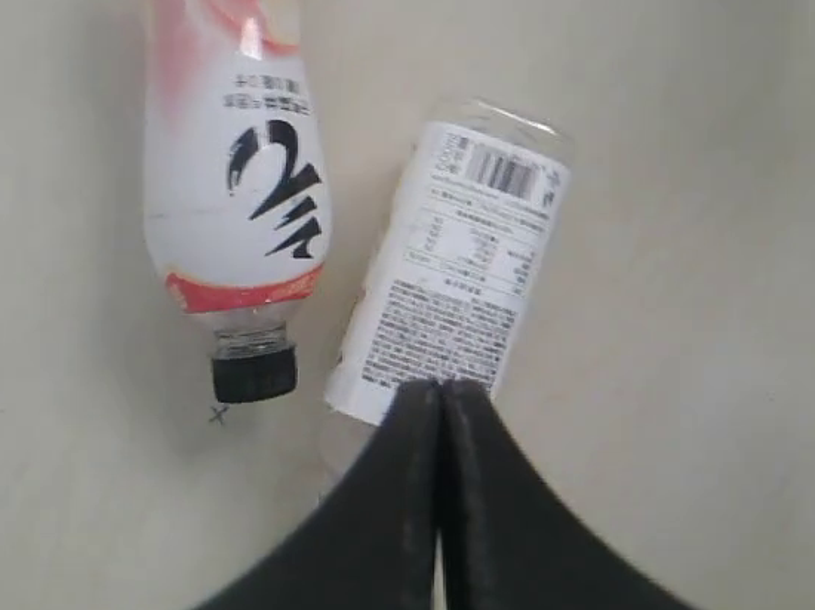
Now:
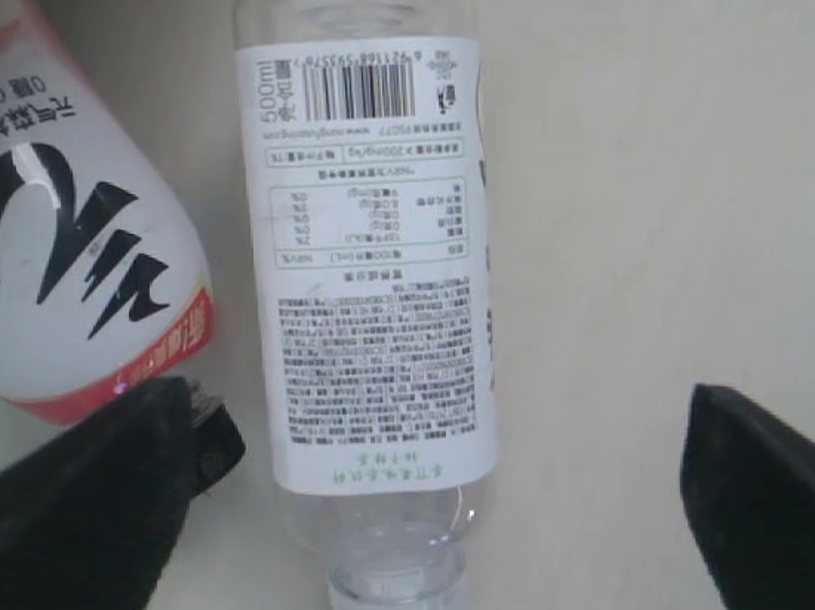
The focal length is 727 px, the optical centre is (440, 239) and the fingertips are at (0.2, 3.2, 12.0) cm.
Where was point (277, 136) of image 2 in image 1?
[441, 180]
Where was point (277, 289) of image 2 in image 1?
[397, 272]
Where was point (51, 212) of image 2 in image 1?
[281, 167]
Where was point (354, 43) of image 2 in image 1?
[511, 146]
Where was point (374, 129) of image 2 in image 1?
[501, 199]
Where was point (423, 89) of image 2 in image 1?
[538, 188]
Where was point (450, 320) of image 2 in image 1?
[496, 334]
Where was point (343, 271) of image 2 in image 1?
[445, 276]
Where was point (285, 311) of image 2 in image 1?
[396, 288]
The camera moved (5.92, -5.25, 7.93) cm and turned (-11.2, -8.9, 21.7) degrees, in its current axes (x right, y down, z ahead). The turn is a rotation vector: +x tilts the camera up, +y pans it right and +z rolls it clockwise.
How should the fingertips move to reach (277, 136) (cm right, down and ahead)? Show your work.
Match in image 1: (441, 180)
Lens distortion: small
With the camera's turn undone = (441, 180) rotated by (11.2, 8.9, -21.7) degrees = (504, 17)
Disparity in x = 504 - 277 = 227 px
Pixels from centre = 504 - 440 = 64 px
Depth = (focal length × move right - pixels from centre × move ahead) / disparity = (727 × 5.92 - 64 × 7.93) / 227 = (4303.84 - 507.52) / 227 = 3796.32 / 227 = 16.7 cm
Right of the camera = (x - centre x) × depth / focal length = (277 - 440) × 16.7 / 727 = -3.7 cm
Down from the camera = (y - centre y) × depth / focal length = (136 - 239) × 16.7 / 727 = -2.4 cm
Offset = (right, down, depth) - fingertips = (-3.7, -2.4, 16.7) - (0.2, 3.2, 12.0) = (-3.9, -5.6, 4.7) cm
Between the fingers? no
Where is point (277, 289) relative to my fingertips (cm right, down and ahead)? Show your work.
Match in image 1: (397, 272)
Lens distortion: small
With the camera's turn undone = (397, 272) rotated by (11.2, 8.9, -21.7) degrees = (496, 124)
Disparity in x = 496 - 277 = 219 px
Pixels from centre = 496 - 440 = 56 px
Depth = (focal length × move right - pixels from centre × move ahead) / disparity = (727 × 5.92 - 56 × 7.93) / 219 = (4303.84 - 444.08) / 219 = 3859.76 / 219 = 17.6 cm
Right of the camera = (x - centre x) × depth / focal length = (277 - 440) × 17.6 / 727 = -3.9 cm
Down from the camera = (y - centre y) × depth / focal length = (289 - 239) × 17.6 / 727 = 1.2 cm
Offset = (right, down, depth) - fingertips = (-3.9, 1.2, 17.6) - (0.2, 3.2, 12.0) = (-4.1, -2.0, 5.6) cm
Between the fingers? no
